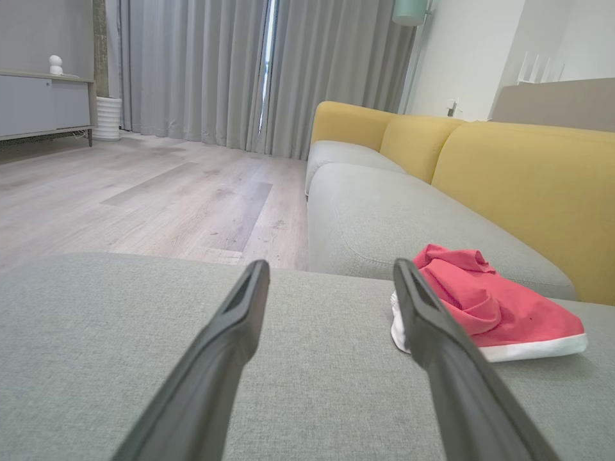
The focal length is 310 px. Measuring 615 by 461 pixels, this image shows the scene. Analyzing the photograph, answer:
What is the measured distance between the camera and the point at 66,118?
2228 millimetres

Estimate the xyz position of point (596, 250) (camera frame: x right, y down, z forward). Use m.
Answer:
(0.666, 0.044, 0.659)

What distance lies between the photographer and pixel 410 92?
3.113m

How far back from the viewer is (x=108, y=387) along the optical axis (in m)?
0.219

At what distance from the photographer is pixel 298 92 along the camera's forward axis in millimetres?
3408

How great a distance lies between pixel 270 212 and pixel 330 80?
223.5 cm

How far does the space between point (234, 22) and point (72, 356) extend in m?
3.702

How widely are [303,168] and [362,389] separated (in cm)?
298.4

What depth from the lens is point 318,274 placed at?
44.1cm

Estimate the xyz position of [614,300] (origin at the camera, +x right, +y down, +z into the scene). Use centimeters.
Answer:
(67.3, 15.3, 61.3)

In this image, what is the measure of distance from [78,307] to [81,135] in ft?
10.348

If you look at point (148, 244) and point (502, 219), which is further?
point (148, 244)

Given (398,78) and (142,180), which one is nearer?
(142,180)

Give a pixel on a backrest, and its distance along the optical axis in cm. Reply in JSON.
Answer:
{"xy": [592, 204], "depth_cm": 68.8}

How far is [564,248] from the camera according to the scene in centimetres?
73.9

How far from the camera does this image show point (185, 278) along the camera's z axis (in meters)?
0.378

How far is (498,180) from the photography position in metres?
1.066

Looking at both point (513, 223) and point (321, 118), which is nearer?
point (513, 223)
